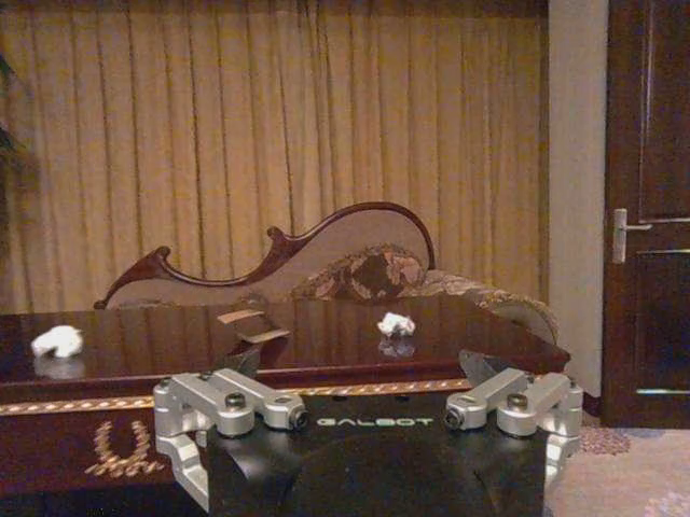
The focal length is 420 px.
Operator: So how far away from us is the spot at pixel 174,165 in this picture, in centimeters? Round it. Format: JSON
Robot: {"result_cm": 254}
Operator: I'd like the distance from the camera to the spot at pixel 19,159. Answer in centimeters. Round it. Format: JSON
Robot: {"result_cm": 246}
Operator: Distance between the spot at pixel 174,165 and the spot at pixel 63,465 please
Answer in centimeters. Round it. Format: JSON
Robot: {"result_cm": 227}
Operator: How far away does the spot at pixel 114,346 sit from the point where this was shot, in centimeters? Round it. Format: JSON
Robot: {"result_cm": 65}
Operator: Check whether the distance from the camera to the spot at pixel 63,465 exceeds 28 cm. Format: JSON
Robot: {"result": true}
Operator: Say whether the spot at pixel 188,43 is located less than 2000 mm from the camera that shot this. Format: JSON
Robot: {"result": false}
